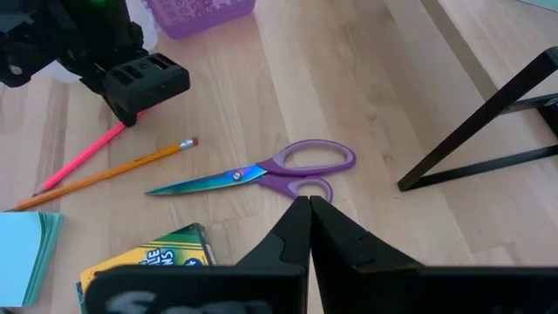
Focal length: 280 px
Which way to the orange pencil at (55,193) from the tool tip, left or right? Left
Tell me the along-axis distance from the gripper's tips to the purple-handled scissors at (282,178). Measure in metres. About 0.158 metres
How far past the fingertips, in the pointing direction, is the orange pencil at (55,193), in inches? About 5.7 inches
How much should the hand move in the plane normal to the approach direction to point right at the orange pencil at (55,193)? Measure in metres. 0.230 metres to the left, 0.071 metres down
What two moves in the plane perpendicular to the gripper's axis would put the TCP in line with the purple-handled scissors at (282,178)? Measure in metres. 0.010 metres to the left, 0.061 metres down
